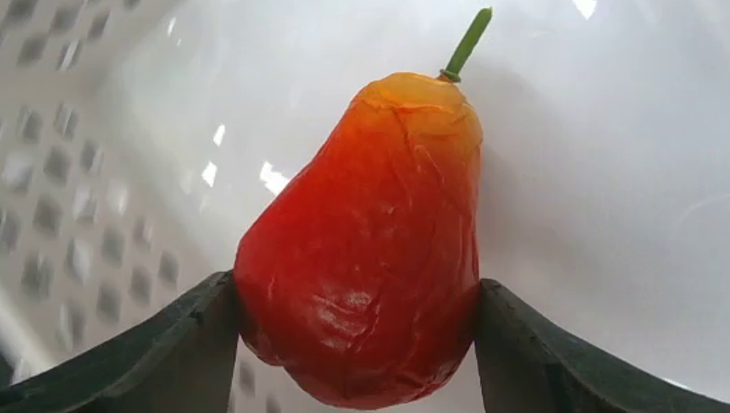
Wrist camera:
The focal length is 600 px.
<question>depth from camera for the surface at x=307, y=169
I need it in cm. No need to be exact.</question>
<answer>14 cm.</answer>
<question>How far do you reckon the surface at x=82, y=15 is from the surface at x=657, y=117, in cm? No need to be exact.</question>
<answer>17 cm.</answer>
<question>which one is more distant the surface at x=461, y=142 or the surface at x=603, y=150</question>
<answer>The surface at x=603, y=150.</answer>
